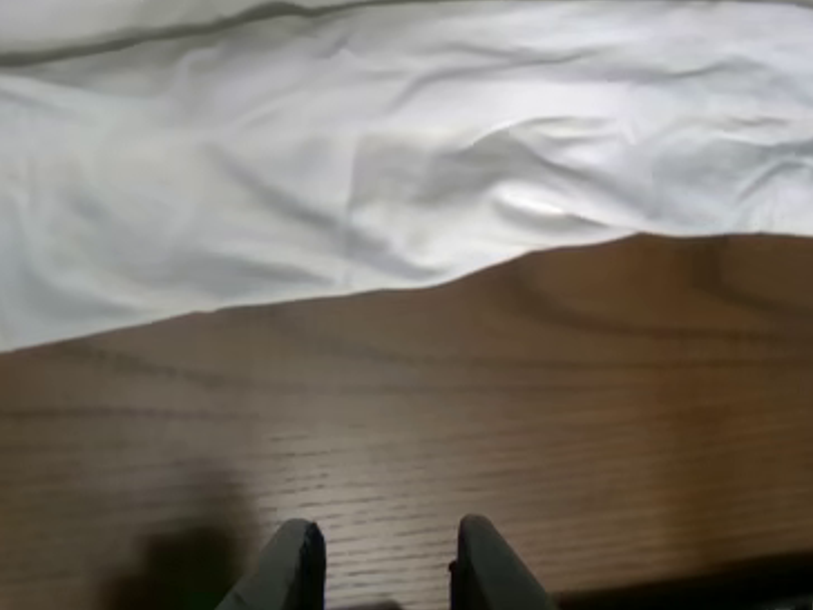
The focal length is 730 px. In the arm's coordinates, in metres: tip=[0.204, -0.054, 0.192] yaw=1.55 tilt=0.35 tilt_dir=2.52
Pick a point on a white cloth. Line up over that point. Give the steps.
White cloth: at (244, 99)
Going straight down, the gripper lands at: (268, 303)
Gap right in the picture ≈ -0.009 m
Gap up in the picture ≈ 0.076 m
Picture right, in the arm's axes = (cos(yaw), sin(yaw)) = (cos(1.55), sin(1.55)) = (0.021, 1.000)
Picture up, in the arm's axes = (-sin(yaw), cos(yaw)) = (-1.000, 0.021)
Move = gap right · picture right + gap up · picture up = -0.009 · (0.021, 1.000) + 0.076 · (-1.000, 0.021) = (-0.076, -0.007) m
New position = tip + move = (0.204, -0.054) + (-0.076, -0.007) = (0.128, -0.061) m
Length of the move = √((-0.076)² + (-0.007)²) = 0.076 m
Lined up already (within 0.02 m)? 0.076 ≥ 0.02, so no
